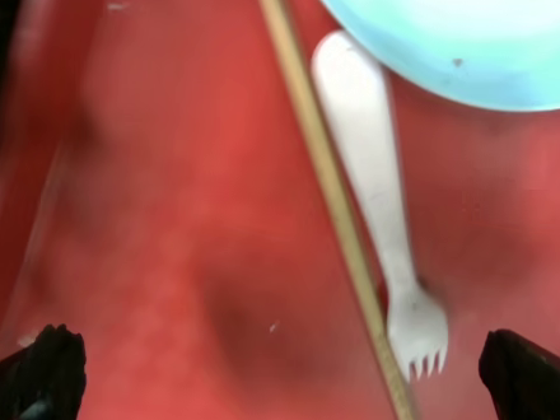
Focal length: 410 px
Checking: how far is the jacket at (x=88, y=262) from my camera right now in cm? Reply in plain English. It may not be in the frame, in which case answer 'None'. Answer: None
What distance separates the surface at (x=116, y=157) from the camera in cm? Reply in plain English. Answer: The depth of the surface at (x=116, y=157) is 13.8 cm.
